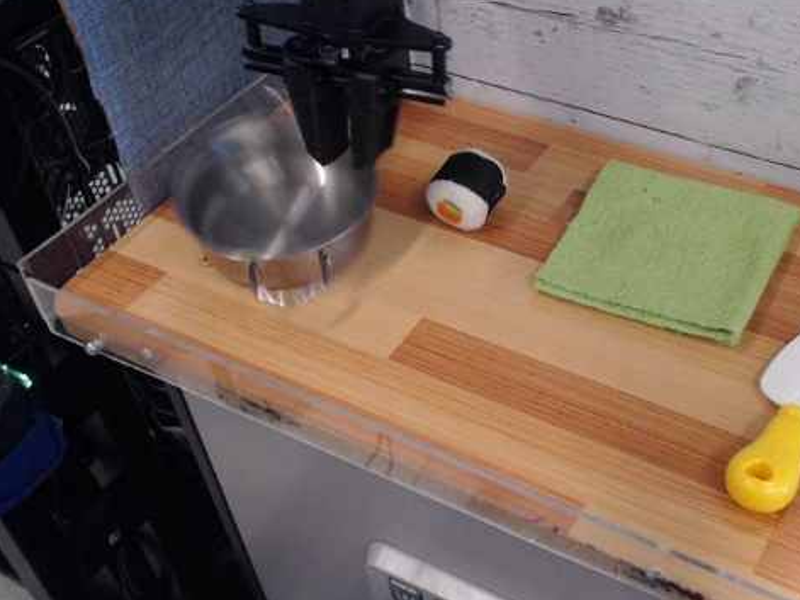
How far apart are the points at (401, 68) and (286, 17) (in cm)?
5.6
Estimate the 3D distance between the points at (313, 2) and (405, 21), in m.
0.042
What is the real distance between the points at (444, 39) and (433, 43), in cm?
0.6
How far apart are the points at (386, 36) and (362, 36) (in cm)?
1.0
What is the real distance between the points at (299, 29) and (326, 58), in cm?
2.1
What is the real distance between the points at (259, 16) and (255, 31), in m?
0.012
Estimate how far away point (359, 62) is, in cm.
47.2
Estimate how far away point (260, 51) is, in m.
0.476
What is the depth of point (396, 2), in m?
0.475
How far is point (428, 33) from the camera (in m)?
0.456
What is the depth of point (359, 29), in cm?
44.7
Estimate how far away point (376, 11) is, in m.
0.457
